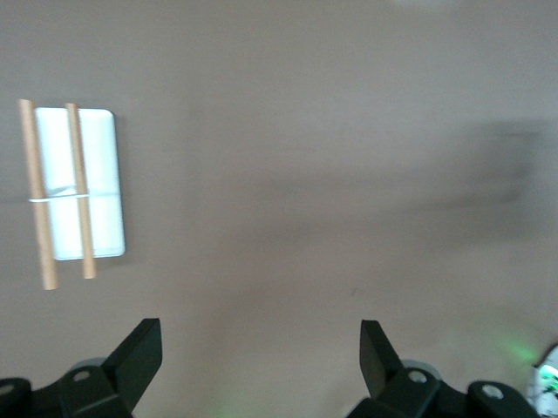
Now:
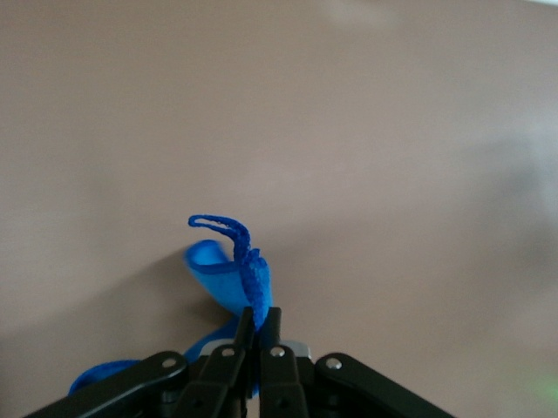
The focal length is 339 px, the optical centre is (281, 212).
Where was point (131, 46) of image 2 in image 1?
[225, 14]
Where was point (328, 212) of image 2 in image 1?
[342, 157]
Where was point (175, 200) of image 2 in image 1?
[236, 129]
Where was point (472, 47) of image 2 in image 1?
[532, 31]
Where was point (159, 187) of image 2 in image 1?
[228, 119]
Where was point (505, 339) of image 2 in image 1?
[465, 286]
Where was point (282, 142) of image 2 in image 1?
[319, 99]
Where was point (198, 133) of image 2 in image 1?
[260, 85]
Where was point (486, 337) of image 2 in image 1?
[448, 280]
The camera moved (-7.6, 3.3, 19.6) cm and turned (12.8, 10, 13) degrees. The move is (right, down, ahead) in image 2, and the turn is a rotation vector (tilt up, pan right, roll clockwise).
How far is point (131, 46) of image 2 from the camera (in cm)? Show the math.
Match in image 1: (225, 14)
Lens distortion: small
Corrected for the turn = (225, 14) rotated by (-12.8, -10, -13) degrees = (137, 120)
Parallax in y = 120 - 46 = 74 px
Pixels from centre = 120 - 212 = -92 px
Depth = (focal length * move down - pixels from centre * move ahead) / parallax = (339 * 3.3 - (-92) * 19.6) / 74 = (1118.7 - (-1803.2)) / 74 = 2921.9 / 74 = 39.5 cm
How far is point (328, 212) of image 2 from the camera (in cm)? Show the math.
Match in image 1: (342, 157)
Lens distortion: small
Corrected for the turn = (342, 157) rotated by (-12.8, -10, -13) degrees = (277, 228)
Parallax in x = 277 - 328 = -51 px
Pixels from centre = 277 - 281 = -4 px
Depth = (focal length * move right - pixels from centre * move ahead) / parallax = (339 * (-7.6) - (-4) * 19.6) / (-51) = (-2576.4 - (-78.4)) / (-51) = -2498 / (-51) = 49.0 cm
